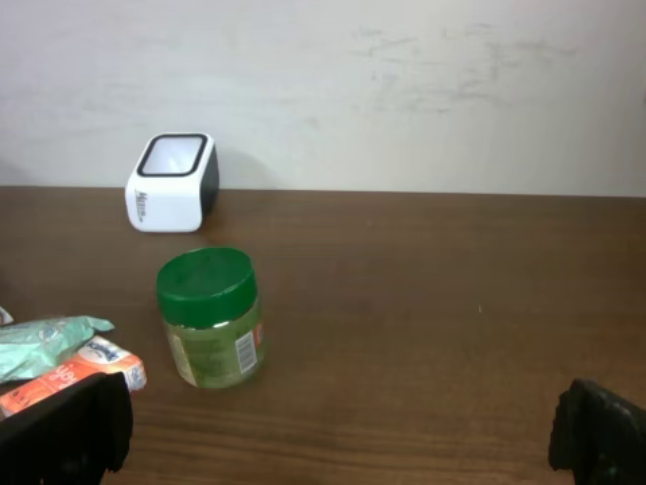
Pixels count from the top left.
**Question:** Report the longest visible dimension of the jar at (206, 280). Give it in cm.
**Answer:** 9.9 centimeters

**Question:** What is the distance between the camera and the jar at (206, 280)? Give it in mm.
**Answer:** 289 millimeters

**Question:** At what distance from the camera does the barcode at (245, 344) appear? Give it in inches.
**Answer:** 12.0 inches

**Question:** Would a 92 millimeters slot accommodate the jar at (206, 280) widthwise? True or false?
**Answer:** true

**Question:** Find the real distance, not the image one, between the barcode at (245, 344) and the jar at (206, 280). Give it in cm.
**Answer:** 5.3 centimeters

